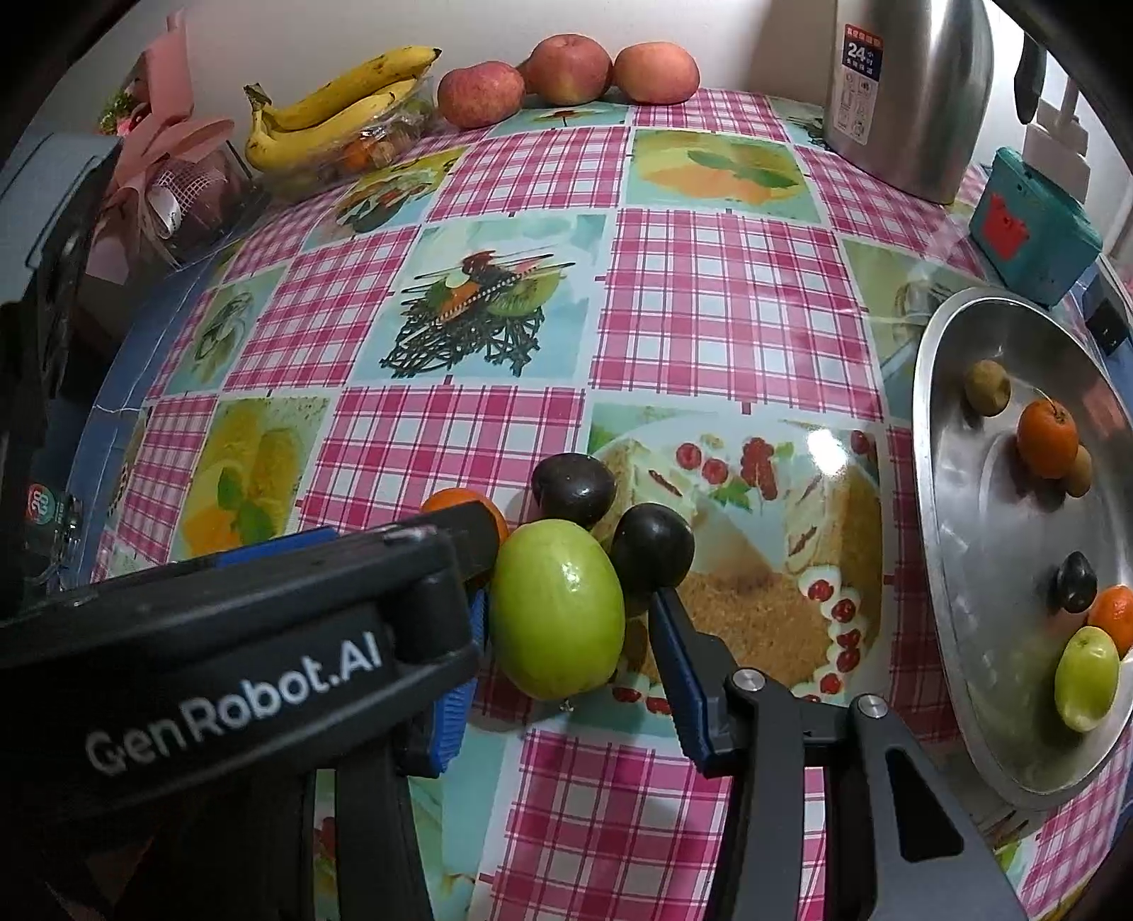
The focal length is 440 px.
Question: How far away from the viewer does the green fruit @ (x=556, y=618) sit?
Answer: 10.1 cm

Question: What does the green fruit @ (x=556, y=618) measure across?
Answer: 3.4 cm

